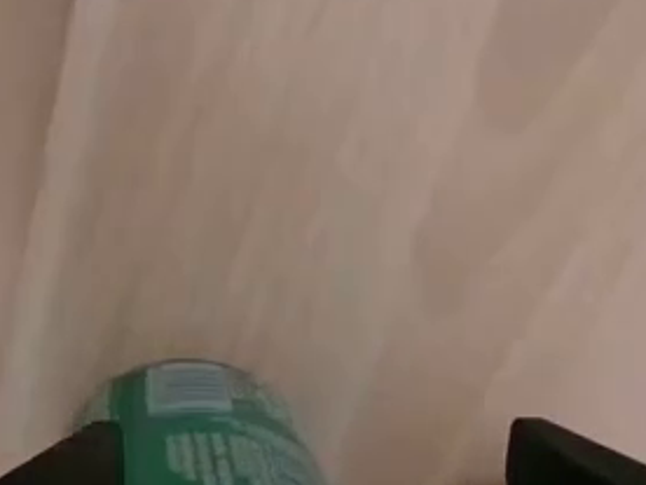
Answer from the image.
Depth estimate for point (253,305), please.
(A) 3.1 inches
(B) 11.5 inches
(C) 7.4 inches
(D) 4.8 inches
C
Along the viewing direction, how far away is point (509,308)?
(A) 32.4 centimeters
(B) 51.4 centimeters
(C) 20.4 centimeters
C
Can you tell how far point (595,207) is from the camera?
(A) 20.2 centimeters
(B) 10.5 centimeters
A
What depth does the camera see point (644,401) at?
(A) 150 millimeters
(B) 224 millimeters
B
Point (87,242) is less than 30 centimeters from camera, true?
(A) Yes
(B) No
A
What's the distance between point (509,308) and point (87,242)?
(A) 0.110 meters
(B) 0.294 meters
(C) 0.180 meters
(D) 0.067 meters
A
